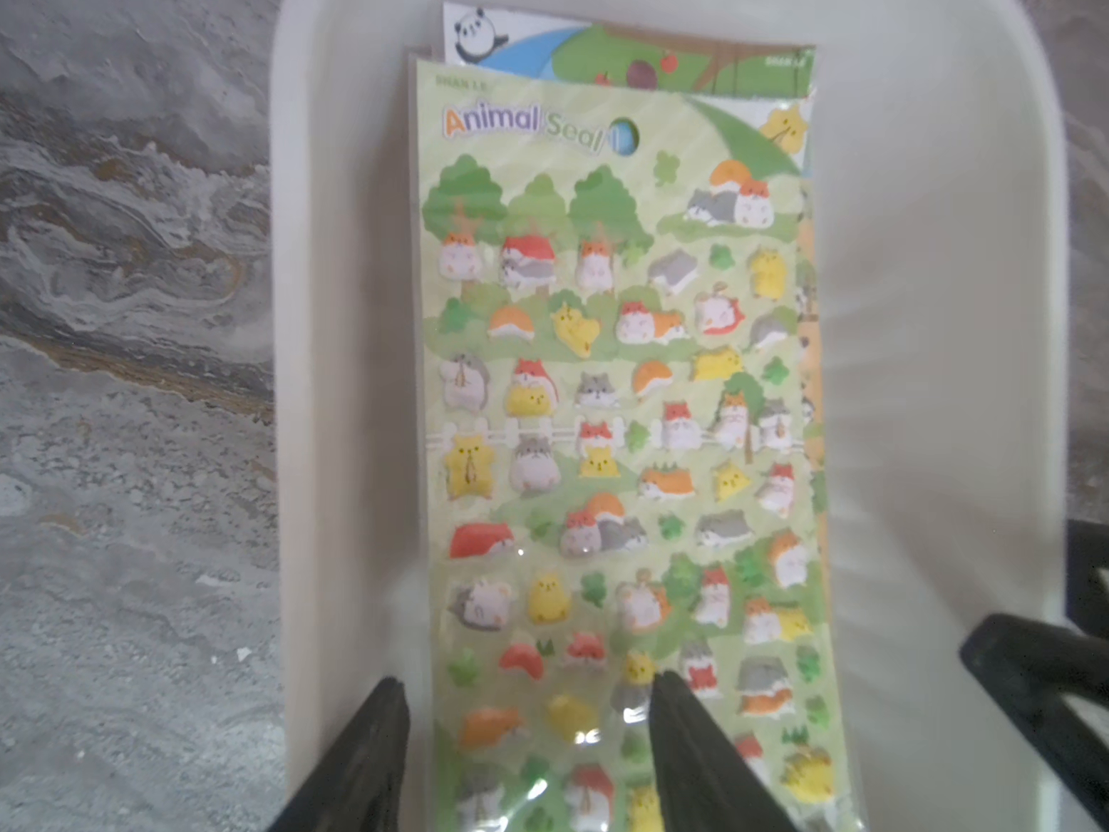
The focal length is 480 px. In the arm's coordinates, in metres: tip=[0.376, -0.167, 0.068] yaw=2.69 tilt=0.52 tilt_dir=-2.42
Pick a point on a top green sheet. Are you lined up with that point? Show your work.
Top green sheet: at (613, 431)
Where the gripper would land: (527, 684)
Error right in the image ≈ 0.020 m
Error up in the image ≈ 0.049 m
Image right, in the arm's axes = (cos(yaw), sin(yaw)) = (cos(2.69), sin(2.69)) = (-0.900, 0.436)
Image up, in the arm's axes = (-sin(yaw), cos(yaw)) = (-0.436, -0.900)
Move = error right · image right + error up · image up = 0.020 · (-0.900, 0.436) + 0.049 · (-0.436, -0.900) = (-0.039, -0.035) m
Goal = tip + move = (0.376, -0.167) + (-0.039, -0.035) = (0.337, -0.202) m
Length of the move = √((-0.039)² + (-0.035)²) = 0.052 m
Lined up (within 0.02 m)? 0.052 ≥ 0.02, so no
